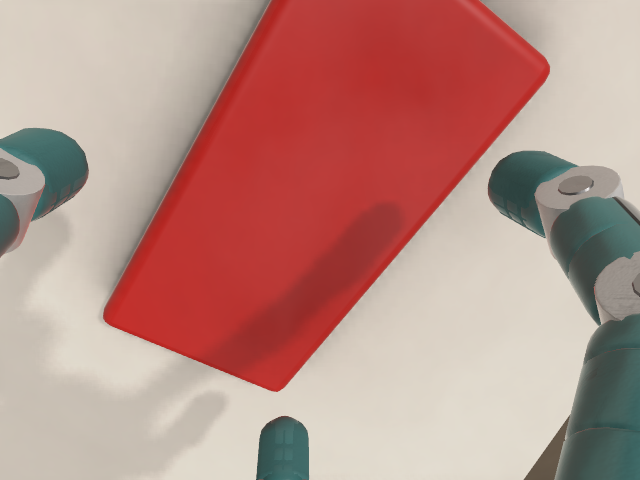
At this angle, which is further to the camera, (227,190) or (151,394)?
(151,394)

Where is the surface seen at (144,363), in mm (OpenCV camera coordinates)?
(-88, 62, 227)

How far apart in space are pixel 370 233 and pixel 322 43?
7.0 centimetres

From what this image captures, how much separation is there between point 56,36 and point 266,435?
0.15 m

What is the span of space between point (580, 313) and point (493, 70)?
0.14m

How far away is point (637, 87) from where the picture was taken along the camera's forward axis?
6.78 inches

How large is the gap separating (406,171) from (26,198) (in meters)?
0.12

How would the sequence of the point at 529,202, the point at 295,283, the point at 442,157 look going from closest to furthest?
the point at 529,202 → the point at 442,157 → the point at 295,283

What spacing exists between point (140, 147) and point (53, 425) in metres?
0.17

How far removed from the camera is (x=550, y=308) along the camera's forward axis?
0.736ft

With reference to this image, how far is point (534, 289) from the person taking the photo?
0.715 ft

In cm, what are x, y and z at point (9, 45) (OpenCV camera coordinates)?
(-10.5, -6.6, 15.3)

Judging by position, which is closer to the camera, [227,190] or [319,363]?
[227,190]

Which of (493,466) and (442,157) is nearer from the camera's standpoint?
(442,157)

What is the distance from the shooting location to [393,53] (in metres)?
0.14

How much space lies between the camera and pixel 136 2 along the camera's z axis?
149 mm

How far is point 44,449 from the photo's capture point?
25.5cm

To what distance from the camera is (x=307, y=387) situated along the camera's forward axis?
24.2 centimetres

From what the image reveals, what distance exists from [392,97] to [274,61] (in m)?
0.04

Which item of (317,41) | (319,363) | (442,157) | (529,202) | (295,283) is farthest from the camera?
(319,363)

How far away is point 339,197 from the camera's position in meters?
0.17

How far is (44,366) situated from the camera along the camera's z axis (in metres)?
0.22

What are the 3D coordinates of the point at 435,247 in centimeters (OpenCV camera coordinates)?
(5.2, 0.3, 20.3)
